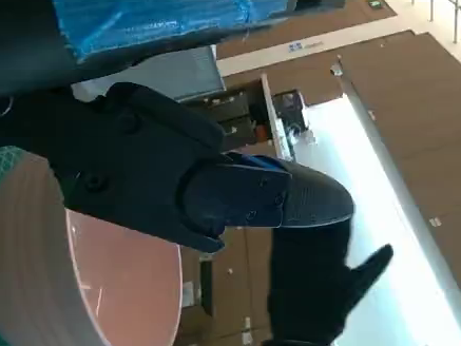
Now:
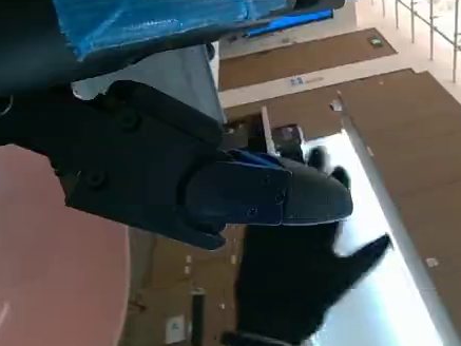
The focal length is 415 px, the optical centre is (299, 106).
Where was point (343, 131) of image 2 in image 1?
[344, 95]
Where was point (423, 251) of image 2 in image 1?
[426, 212]
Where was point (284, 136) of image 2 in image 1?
[285, 103]
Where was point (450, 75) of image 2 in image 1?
[452, 36]
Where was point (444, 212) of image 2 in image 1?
[447, 173]
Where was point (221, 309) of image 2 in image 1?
[228, 274]
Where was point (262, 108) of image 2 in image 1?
[261, 75]
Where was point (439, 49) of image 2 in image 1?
[440, 9]
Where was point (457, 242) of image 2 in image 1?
[460, 202]
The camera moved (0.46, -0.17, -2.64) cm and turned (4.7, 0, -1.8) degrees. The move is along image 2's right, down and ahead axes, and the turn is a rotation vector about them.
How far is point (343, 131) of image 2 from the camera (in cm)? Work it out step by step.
Match in image 1: (344, 95)
Lens distortion: small
Without the rotation = (344, 95) rotated by (-4.7, 0, 1.8) degrees = (344, 130)
Parallax in x = 344 − 343 = 1 px, too small to triangulate
Estimated depth ≈ 365.0 cm
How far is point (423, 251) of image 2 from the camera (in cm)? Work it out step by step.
Match in image 1: (426, 212)
Lens distortion: small
Without the rotation = (426, 212) rotated by (-4.7, 0, 1.8) degrees = (425, 253)
Parallax in x = 425 − 423 = 2 px, too small to triangulate
Estimated depth ≈ 240.5 cm
